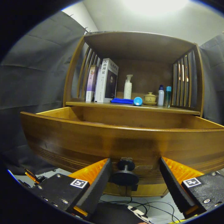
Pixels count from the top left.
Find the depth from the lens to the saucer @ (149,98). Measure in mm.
It's roughly 536 millimeters from the lens.
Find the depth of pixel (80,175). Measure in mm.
It's roughly 92 millimeters from the lens.
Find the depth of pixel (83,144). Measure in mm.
It's roughly 158 millimeters from the lens.
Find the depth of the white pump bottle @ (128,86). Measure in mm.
It's roughly 578 millimeters from the lens.
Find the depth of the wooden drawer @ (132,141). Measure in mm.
It's roughly 140 millimeters from the lens.
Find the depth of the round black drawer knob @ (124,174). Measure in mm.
It's roughly 109 millimeters from the lens.
